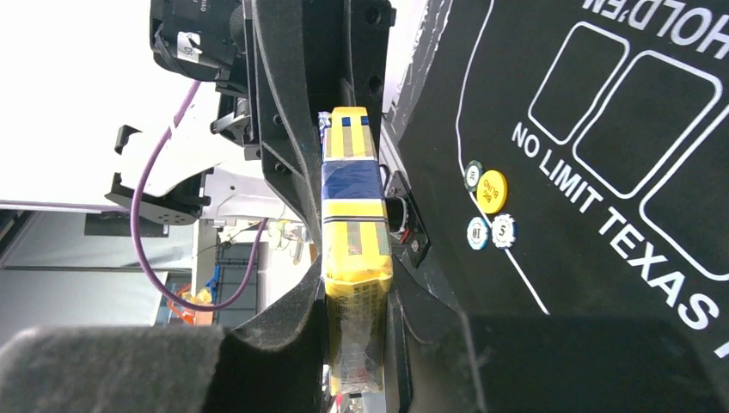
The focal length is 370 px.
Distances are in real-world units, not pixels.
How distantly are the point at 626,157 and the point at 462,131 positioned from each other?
0.24 meters

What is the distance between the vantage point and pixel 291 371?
67mm

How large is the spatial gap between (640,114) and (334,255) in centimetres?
28.5

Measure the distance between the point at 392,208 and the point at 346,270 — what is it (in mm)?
551

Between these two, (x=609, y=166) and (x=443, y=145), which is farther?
(x=443, y=145)

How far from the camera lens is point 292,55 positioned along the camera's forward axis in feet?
0.56

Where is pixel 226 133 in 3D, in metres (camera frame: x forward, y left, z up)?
(0.355, 0.132, 0.073)

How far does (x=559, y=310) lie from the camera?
1.097 feet

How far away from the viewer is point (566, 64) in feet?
1.12

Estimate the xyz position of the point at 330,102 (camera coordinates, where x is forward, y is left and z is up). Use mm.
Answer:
(201, 19, 58)

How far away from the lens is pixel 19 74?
70.6 cm

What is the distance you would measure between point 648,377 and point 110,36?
36.33 inches

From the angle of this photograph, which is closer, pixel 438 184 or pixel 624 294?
pixel 624 294

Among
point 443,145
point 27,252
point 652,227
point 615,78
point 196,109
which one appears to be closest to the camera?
point 652,227

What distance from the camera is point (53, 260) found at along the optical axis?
148.04 inches

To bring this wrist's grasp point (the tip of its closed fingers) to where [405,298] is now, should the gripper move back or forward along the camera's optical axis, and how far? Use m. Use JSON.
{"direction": "back", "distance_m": 0.052}

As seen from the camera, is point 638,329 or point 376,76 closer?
point 638,329

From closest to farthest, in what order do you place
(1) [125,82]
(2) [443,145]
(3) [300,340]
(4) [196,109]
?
(3) [300,340]
(4) [196,109]
(2) [443,145]
(1) [125,82]

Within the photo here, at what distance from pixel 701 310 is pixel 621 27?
21.5 centimetres

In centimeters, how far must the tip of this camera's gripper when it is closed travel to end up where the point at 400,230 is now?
50.2

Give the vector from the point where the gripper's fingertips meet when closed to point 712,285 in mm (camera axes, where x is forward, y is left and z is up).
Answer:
(76, -214, -27)

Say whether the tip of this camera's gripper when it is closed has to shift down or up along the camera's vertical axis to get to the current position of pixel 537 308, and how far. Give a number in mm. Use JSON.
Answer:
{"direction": "down", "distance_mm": 76}

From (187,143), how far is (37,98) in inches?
23.41

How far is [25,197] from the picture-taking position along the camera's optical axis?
2.627 ft

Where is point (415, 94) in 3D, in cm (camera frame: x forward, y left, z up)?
(66.2, -9.0, 20.6)

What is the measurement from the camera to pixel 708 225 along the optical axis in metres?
0.23

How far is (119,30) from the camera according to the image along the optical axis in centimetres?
71.0
